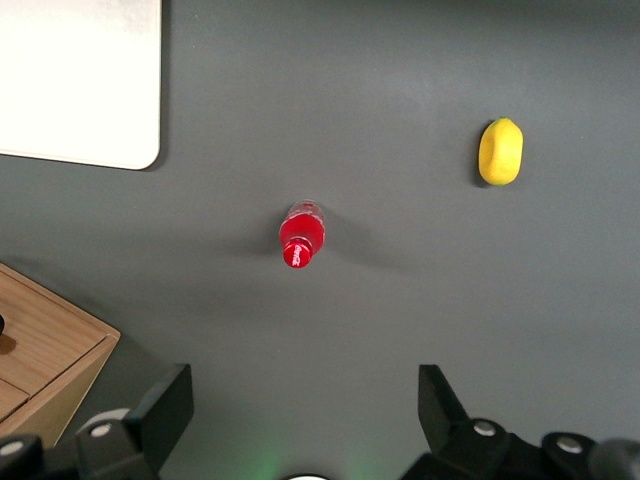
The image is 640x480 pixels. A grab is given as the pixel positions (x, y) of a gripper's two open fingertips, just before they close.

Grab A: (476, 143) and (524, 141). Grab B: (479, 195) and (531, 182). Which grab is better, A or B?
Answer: A

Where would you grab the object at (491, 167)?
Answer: [[482, 183], [516, 120]]

